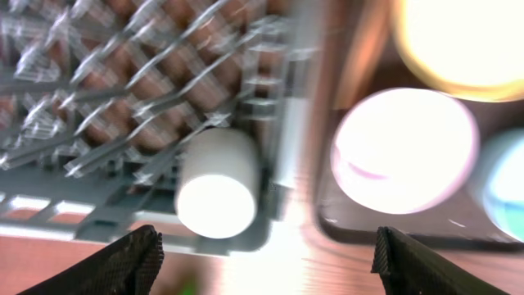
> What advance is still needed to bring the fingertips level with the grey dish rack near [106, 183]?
Along where the gripper points, the separation between its tips and the grey dish rack near [106, 183] is 163 millimeters.
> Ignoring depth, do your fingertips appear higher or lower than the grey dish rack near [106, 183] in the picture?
The fingertips are lower in the picture.
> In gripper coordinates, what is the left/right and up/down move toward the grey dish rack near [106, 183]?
To line the gripper up with the grey dish rack near [106, 183] in its own frame, it should move 166 millimeters to the left and 84 millimeters down.
